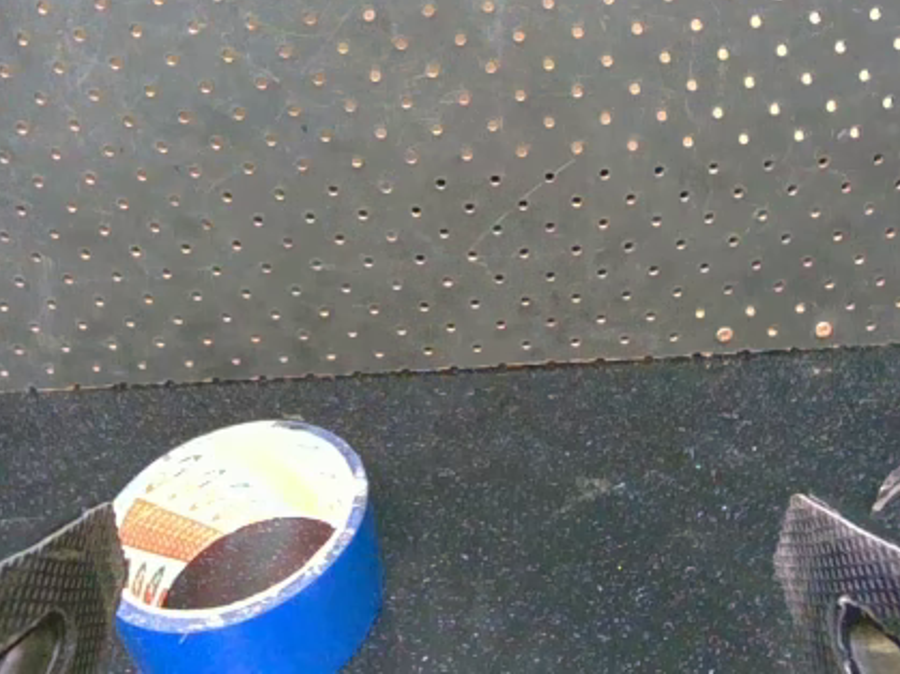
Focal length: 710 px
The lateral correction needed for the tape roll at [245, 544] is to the left.
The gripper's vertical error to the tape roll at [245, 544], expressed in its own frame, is 0.146 metres down.
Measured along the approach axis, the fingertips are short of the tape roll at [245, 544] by 0.124 metres.
